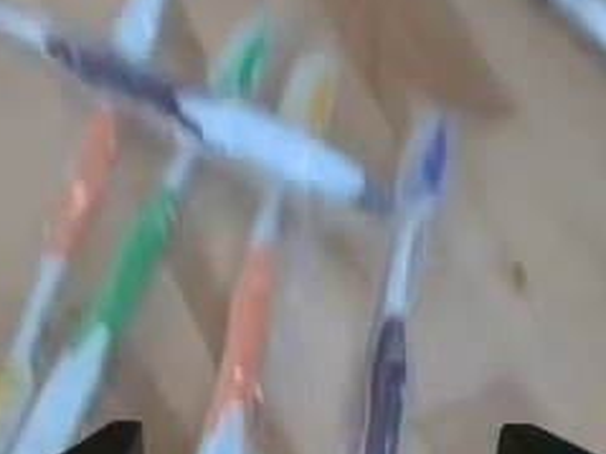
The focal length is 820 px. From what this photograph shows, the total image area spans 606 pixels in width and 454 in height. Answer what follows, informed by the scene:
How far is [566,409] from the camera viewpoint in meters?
0.25

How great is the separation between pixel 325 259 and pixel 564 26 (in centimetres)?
12.9

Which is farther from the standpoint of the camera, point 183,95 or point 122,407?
point 183,95

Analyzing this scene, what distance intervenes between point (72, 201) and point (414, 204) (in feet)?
0.35

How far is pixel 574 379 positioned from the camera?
0.26m

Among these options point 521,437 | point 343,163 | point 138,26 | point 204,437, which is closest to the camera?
point 521,437

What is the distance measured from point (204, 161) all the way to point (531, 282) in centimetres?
11.1

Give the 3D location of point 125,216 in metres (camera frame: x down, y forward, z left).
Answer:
(-0.003, 0.254, 0.055)

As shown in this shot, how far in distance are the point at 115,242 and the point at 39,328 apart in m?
0.04

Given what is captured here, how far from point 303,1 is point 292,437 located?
15.3cm

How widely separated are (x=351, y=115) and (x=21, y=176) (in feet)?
0.36

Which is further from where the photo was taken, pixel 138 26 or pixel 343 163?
pixel 138 26

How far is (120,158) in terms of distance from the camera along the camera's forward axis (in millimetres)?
262

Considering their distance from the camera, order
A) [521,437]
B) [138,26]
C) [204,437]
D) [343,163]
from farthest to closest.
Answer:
[138,26]
[343,163]
[204,437]
[521,437]

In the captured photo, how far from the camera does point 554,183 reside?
0.928 ft

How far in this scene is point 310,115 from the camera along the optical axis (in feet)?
0.91

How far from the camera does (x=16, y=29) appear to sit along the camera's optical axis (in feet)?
0.89

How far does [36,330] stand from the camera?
0.23 meters

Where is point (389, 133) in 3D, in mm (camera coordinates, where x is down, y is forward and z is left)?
(-30, 281, -28)

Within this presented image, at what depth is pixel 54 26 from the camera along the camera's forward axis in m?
0.27

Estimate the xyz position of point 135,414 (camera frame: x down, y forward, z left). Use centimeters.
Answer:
(5.4, 22.9, 4.8)

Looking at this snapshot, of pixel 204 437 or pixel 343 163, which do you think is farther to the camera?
pixel 343 163

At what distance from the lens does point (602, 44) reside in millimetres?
309
